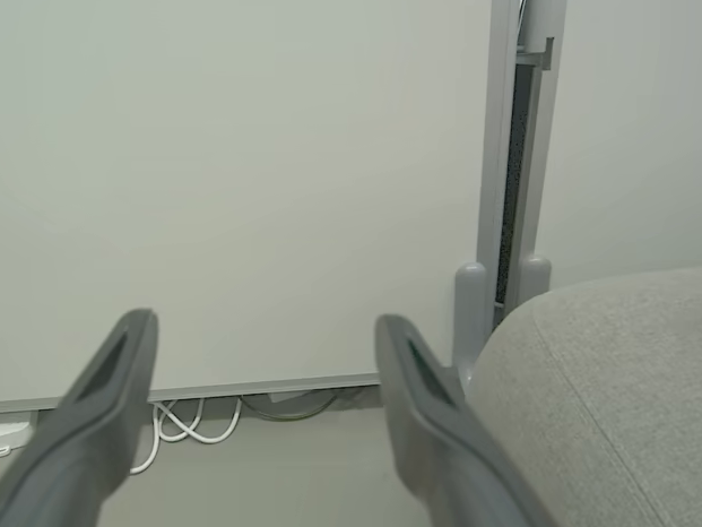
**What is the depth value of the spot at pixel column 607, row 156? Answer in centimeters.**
Looks like 70.1 cm.

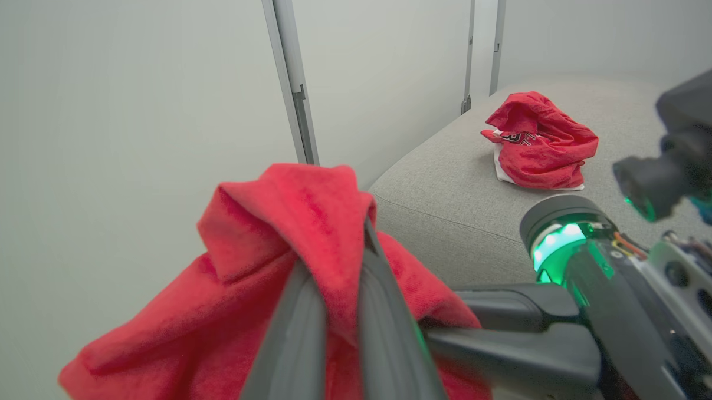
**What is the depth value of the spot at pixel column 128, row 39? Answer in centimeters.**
Looks like 38.2 cm.

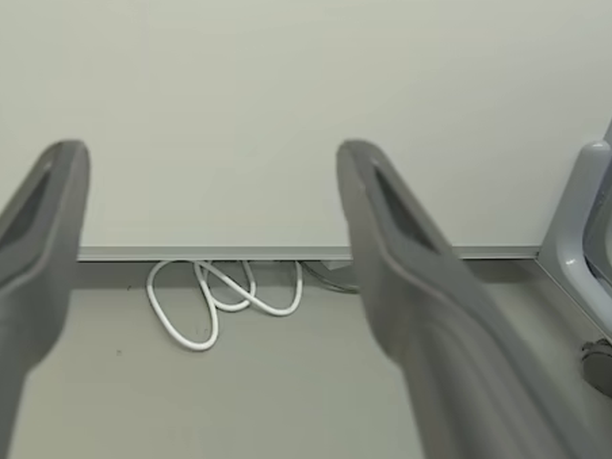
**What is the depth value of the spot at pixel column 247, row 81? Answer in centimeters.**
Looks like 67.4 cm.

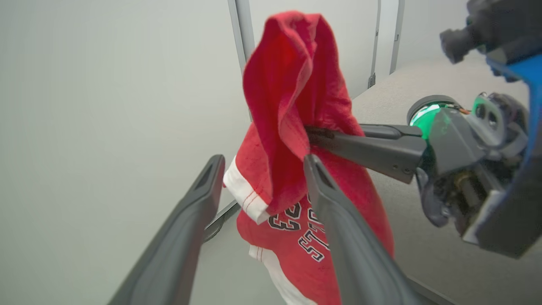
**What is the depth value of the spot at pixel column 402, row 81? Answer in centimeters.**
Looks like 77.4 cm.

